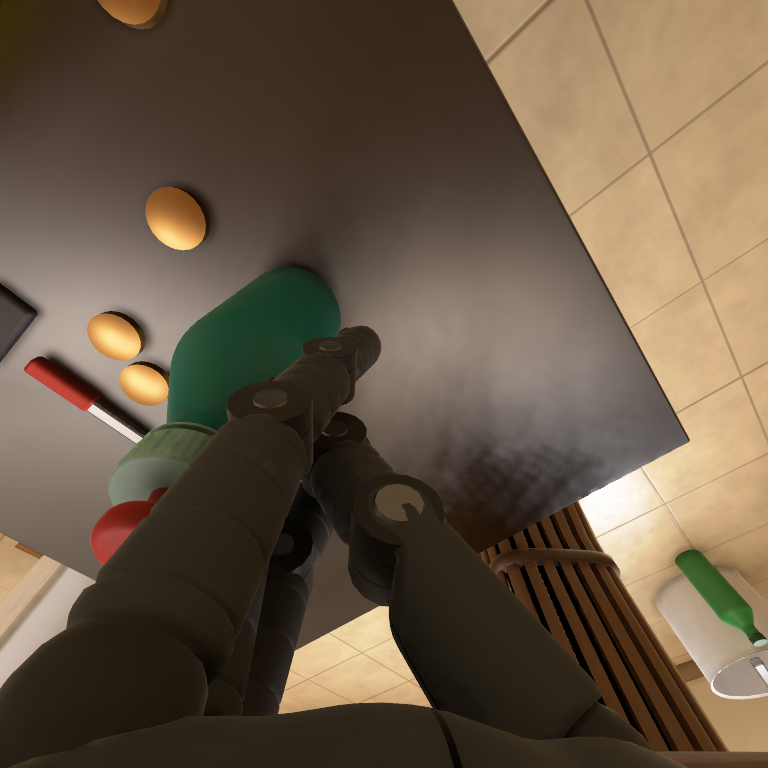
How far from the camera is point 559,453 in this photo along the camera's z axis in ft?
1.196

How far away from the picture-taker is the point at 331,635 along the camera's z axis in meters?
1.905

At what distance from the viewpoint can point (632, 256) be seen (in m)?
1.044

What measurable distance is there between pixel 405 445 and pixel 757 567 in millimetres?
2361

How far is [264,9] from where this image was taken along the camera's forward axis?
0.208 metres

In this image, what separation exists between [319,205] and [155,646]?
0.268 metres

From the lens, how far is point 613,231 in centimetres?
101.2

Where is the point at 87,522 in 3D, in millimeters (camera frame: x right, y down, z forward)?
(-321, 150, 394)

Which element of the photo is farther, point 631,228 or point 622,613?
point 631,228

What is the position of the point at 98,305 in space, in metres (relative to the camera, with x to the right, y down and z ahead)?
(-0.224, -0.062, 0.285)

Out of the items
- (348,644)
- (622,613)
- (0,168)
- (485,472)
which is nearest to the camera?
(0,168)

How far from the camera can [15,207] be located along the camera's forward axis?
252mm

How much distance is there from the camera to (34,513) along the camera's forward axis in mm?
386

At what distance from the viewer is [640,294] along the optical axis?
109.7cm

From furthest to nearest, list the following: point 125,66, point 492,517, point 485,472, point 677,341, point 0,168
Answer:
point 677,341 > point 492,517 > point 485,472 > point 0,168 > point 125,66

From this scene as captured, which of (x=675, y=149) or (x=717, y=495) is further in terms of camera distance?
(x=717, y=495)

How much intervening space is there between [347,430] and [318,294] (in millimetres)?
159

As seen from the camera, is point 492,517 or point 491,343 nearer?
point 491,343

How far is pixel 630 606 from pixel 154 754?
85.9cm

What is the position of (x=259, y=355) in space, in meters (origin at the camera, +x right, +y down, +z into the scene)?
(-0.054, -0.012, 0.157)

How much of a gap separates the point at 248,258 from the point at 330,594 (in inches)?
16.14

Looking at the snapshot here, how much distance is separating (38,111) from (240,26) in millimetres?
139

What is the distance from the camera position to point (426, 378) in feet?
1.055
